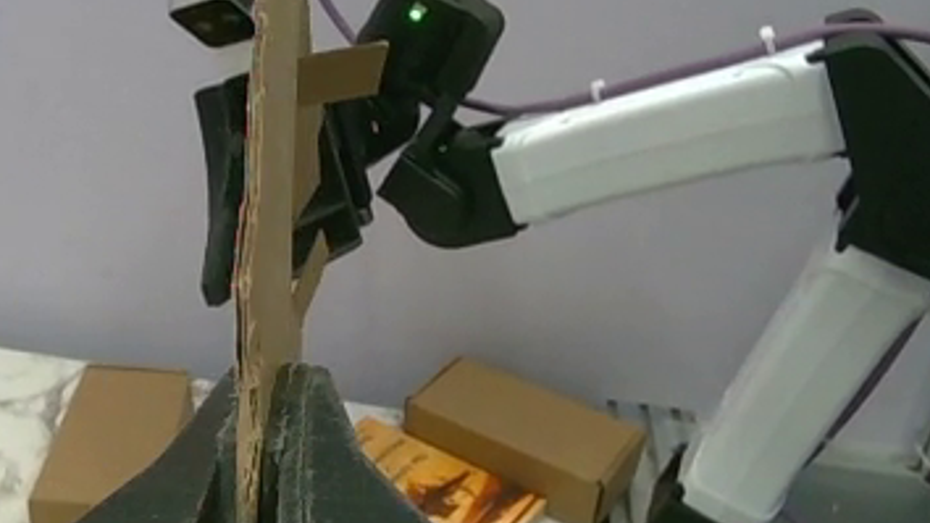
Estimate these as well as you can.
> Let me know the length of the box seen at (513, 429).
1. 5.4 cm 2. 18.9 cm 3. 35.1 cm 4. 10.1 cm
2. 18.9 cm
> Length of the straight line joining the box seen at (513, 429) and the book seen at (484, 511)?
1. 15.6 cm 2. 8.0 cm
2. 8.0 cm
